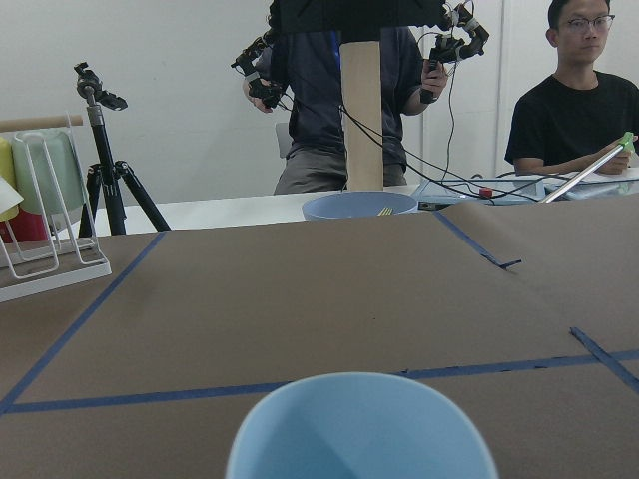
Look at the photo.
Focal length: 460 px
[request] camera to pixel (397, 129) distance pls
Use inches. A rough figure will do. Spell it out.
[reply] sixty-six inches
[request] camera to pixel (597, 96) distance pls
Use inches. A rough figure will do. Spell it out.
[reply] sixty-four inches
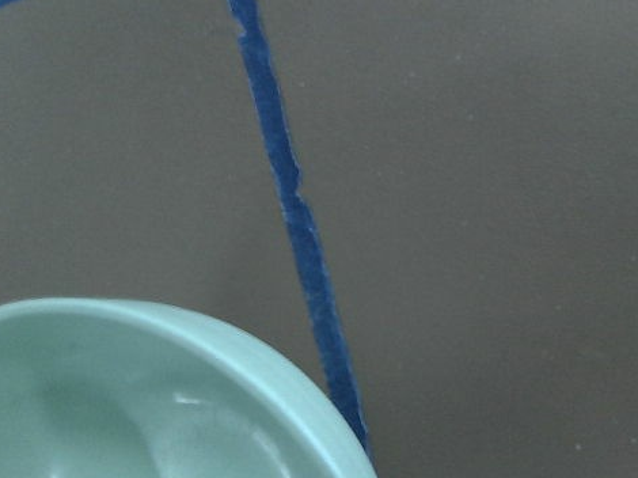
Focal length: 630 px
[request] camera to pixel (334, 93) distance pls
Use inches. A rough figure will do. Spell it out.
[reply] eight inches
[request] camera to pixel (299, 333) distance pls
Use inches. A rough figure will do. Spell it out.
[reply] eight inches
